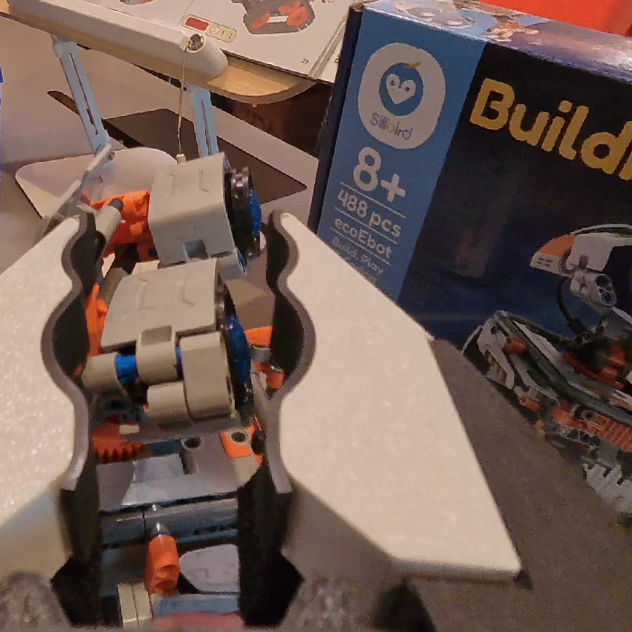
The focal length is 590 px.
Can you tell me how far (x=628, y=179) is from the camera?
0.23 metres

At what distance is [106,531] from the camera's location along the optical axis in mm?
160

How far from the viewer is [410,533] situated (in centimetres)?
7.1

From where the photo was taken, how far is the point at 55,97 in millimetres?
688

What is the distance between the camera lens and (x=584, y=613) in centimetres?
6.8

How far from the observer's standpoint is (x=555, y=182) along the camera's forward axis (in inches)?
9.55

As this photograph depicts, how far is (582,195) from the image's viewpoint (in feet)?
0.79

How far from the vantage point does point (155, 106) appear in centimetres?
72.1
